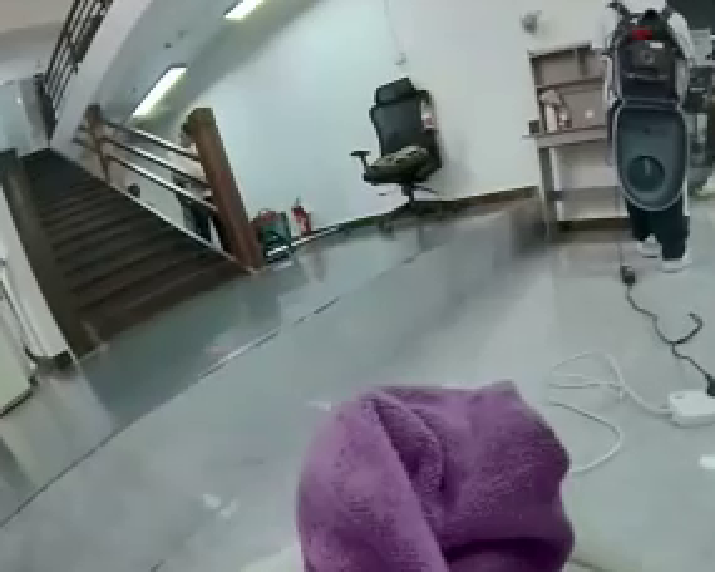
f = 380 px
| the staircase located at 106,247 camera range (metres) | 3.09 |
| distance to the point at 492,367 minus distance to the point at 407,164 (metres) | -1.75 |
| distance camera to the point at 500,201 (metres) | 2.90 |
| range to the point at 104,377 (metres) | 1.27 |
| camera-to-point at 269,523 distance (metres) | 0.69 |
